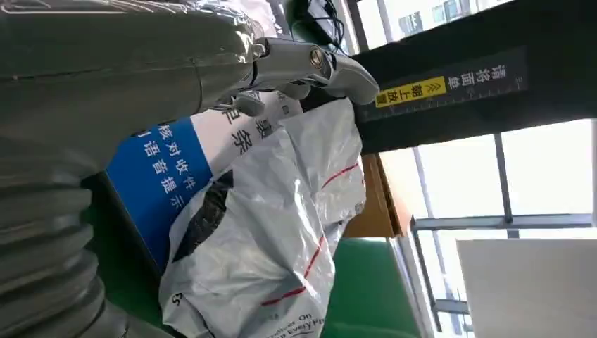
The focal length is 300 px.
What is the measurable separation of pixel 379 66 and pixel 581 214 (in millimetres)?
2374

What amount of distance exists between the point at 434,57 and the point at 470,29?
4.6 centimetres

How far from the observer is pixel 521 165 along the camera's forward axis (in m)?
2.002

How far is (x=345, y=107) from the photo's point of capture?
0.371 meters

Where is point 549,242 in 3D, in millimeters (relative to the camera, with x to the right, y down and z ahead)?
(1550, 455, 1878)

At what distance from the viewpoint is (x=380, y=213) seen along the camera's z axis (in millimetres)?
539

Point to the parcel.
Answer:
(274, 233)

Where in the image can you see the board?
(158, 170)

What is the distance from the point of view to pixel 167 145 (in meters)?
0.272

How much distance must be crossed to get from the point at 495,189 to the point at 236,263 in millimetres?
2362

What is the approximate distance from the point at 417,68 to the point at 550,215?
2.324m

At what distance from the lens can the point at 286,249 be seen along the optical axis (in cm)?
25.8

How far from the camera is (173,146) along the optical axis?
0.278 m

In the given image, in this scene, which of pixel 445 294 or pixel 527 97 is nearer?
pixel 527 97

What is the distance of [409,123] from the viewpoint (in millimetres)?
409

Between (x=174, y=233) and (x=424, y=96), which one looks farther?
(x=424, y=96)

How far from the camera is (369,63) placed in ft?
1.316

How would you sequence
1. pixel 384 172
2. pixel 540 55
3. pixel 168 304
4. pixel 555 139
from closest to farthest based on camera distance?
pixel 168 304
pixel 540 55
pixel 384 172
pixel 555 139

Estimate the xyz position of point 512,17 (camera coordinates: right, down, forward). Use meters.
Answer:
(0.222, -0.163, 0.316)
